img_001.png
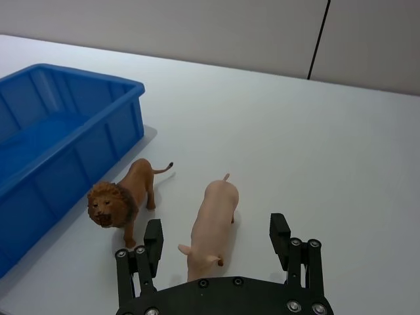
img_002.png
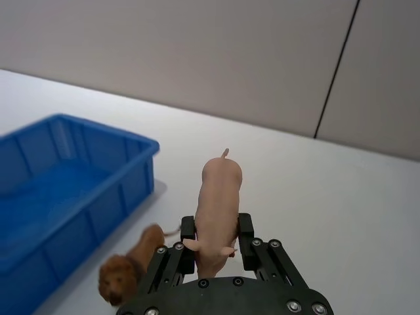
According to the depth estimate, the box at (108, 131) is 342 mm from the camera.
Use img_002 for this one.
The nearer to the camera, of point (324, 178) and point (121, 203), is point (121, 203).
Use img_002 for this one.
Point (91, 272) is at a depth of 250 mm.
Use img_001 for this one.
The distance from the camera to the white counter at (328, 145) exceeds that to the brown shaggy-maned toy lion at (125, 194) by 143 mm.
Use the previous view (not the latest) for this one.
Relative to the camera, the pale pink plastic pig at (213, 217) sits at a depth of 200 mm.
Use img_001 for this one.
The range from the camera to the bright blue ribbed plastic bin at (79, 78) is 338 mm.
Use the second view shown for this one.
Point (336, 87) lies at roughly 450 mm from the camera.
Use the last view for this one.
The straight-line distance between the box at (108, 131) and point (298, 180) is 284 mm.
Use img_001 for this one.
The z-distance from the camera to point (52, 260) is 221 mm.
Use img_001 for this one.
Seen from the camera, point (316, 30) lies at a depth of 439 mm.
